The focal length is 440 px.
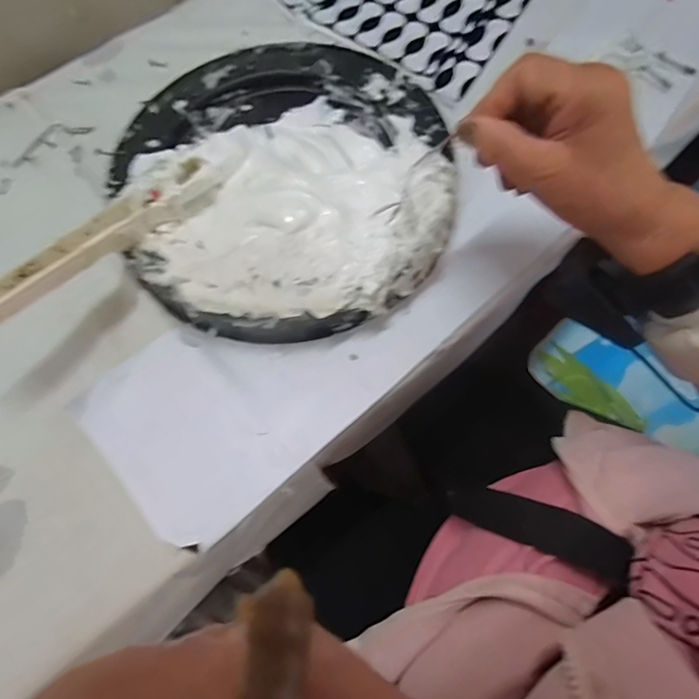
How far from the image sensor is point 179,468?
0.993 feet

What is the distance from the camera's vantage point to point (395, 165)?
0.347 meters

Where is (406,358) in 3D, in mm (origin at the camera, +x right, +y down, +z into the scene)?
(43, 6, 332)

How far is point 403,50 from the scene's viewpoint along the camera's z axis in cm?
46.2

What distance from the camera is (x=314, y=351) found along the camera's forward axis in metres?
0.331

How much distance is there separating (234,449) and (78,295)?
7.38 inches

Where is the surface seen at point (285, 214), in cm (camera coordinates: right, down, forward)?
(-4.7, -9.8, 32.1)

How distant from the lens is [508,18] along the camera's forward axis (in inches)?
19.37

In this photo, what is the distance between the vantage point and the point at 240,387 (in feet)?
1.049

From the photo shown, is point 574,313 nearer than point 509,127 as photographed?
No

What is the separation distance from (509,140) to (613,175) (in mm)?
57

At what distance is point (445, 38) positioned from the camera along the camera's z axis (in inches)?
18.73

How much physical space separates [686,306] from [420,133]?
22.7 cm

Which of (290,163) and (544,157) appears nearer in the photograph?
(544,157)

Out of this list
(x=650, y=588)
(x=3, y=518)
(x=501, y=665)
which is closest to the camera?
(x=650, y=588)

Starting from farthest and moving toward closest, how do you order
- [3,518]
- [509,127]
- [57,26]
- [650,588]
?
[57,26] > [3,518] > [509,127] > [650,588]

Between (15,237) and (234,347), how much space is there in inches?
9.21

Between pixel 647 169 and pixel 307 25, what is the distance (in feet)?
1.339

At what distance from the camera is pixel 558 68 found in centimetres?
22.4

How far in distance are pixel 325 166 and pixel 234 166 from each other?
0.073m

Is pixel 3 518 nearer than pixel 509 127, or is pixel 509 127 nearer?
pixel 509 127

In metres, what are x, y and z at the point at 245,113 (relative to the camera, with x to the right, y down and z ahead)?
(-0.094, -0.213, 0.398)

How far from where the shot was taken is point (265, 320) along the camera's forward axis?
0.306 m
